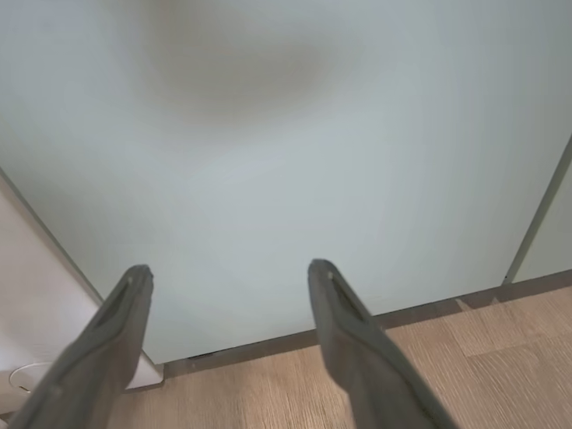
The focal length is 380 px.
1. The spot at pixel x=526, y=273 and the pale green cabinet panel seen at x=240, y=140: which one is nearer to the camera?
It looks like the pale green cabinet panel seen at x=240, y=140 is nearer.
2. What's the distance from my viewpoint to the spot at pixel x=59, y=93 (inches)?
8.0 in.
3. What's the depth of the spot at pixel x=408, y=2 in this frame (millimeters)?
Estimated at 223 mm.
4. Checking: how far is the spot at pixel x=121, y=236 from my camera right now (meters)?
About 0.287 m.
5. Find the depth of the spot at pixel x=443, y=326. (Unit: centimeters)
Around 53.2 cm.
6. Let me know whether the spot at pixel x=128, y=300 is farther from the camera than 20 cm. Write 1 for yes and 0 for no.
0
